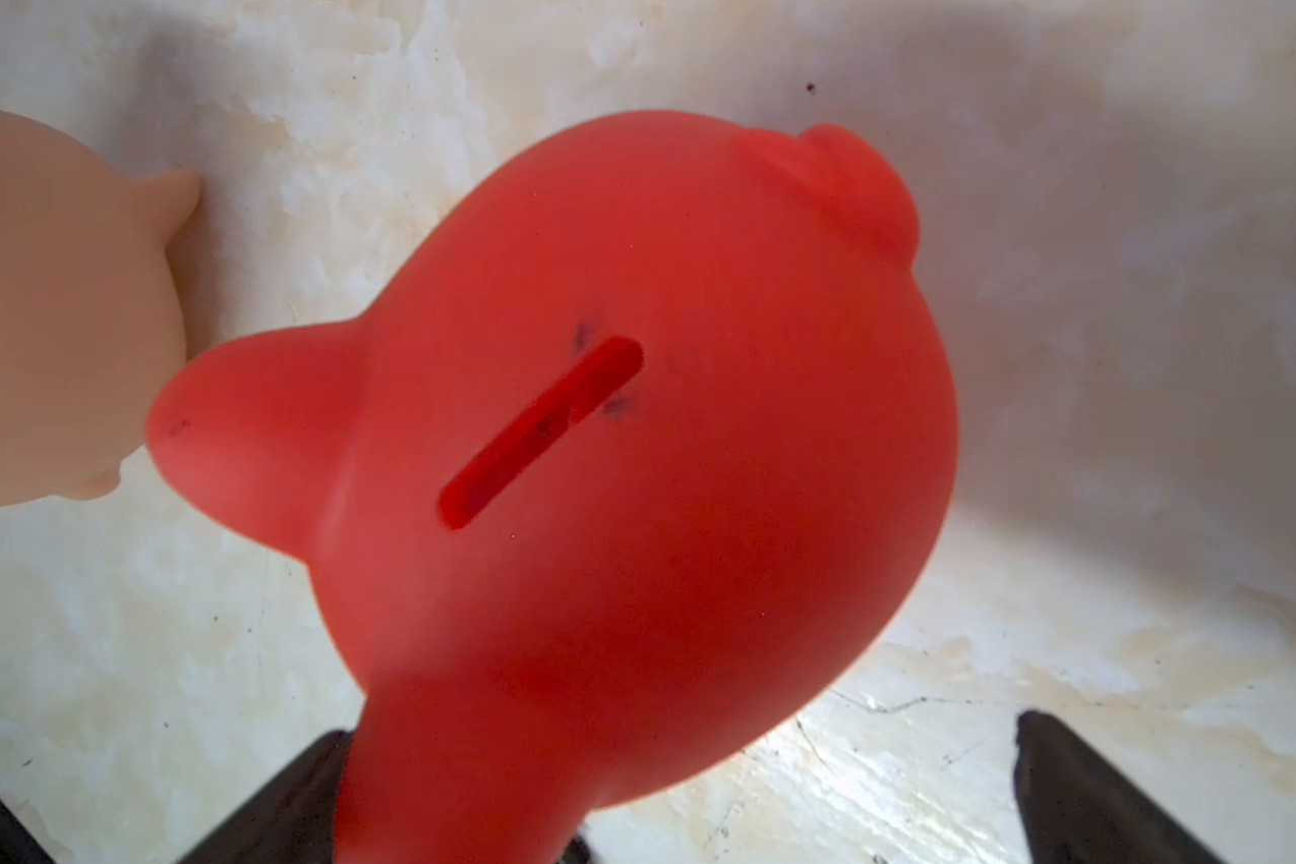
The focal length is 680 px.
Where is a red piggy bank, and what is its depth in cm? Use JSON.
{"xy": [596, 476], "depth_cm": 8.2}
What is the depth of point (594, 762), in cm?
8.5
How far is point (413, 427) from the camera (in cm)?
8.8
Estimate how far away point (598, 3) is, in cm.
19.6
